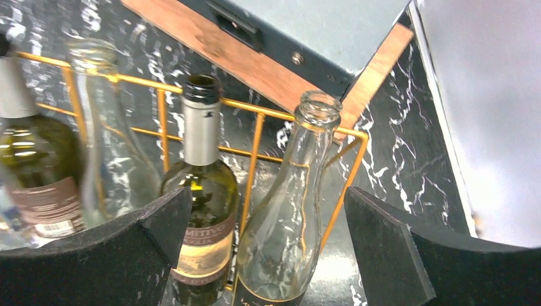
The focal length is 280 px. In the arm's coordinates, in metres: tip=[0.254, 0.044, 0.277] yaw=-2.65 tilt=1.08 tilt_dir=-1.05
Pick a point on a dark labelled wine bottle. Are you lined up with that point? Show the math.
Dark labelled wine bottle: pixel (42, 162)
Going straight down, the gripper lands at: (265, 197)
Gap right in the image ≈ -0.208 m
Gap up in the image ≈ 0.033 m
Image right, in the arm's axes = (cos(yaw), sin(yaw)) = (cos(-2.65), sin(-2.65)) = (-0.882, -0.472)
Image up, in the arm's axes = (-sin(yaw), cos(yaw)) = (0.472, -0.882)
Move = gap right · image right + gap up · image up = -0.208 · (-0.882, -0.472) + 0.033 · (0.472, -0.882) = (0.199, 0.069) m
New position = tip + move = (0.254, 0.044) + (0.199, 0.069) = (0.453, 0.113) m
Distance to move = √(0.199² + 0.069²) = 0.211 m
Lined up (within 0.02 m)? 0.211 ≥ 0.02, so no
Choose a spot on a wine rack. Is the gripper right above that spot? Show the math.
Wine rack: pixel (263, 111)
Going straight down, the gripper lands at: (265, 197)
Gap right in the image ≈ 0.000 m
Gap up in the image ≈ 0.064 m
Image right, in the arm's axes = (cos(yaw), sin(yaw)) = (cos(-2.65), sin(-2.65)) = (-0.882, -0.472)
Image up, in the arm's axes = (-sin(yaw), cos(yaw)) = (0.472, -0.882)
Move = gap right · image right + gap up · image up = 0.000 · (-0.882, -0.472) + 0.064 · (0.472, -0.882) = (0.030, -0.056) m
New position = tip + move = (0.254, 0.044) + (0.030, -0.056) = (0.284, -0.012) m
Distance to move = √(0.030² + (-0.056)²) = 0.064 m
Lined up (within 0.02 m)? 0.064 ≥ 0.02, so no
